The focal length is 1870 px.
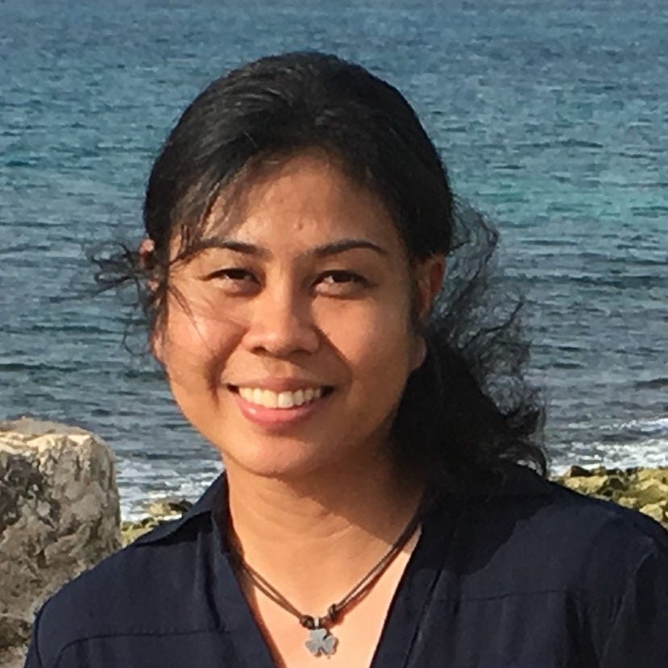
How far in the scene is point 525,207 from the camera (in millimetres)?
22703

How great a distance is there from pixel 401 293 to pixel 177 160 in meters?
0.39

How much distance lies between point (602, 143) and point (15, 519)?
2527 centimetres

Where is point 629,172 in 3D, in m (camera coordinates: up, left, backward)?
(2.25, -4.13, -26.06)

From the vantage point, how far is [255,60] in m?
2.79

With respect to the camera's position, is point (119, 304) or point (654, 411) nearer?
point (119, 304)

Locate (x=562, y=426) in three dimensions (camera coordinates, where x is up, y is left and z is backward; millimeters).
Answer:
(-595, -1465, -11984)

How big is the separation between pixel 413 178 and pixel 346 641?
71 centimetres

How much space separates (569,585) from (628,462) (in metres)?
7.85

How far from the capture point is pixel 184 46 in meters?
48.1

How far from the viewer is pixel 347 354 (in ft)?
8.66

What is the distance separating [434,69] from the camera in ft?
136

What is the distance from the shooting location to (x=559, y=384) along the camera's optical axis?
13.2m

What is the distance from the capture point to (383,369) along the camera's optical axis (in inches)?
105

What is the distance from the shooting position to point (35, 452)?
4887mm

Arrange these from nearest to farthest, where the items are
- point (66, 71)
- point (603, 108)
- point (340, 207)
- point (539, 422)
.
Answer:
point (340, 207), point (539, 422), point (603, 108), point (66, 71)

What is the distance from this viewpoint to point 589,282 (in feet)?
58.4

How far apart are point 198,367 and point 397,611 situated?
47 cm

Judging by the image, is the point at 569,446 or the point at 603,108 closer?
the point at 569,446

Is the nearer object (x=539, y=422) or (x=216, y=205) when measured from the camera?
(x=216, y=205)

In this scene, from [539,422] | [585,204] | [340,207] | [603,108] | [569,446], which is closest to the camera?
[340,207]

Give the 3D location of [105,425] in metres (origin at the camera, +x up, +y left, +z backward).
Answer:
(-0.59, 1.47, -12.06)

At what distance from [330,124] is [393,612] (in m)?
0.73
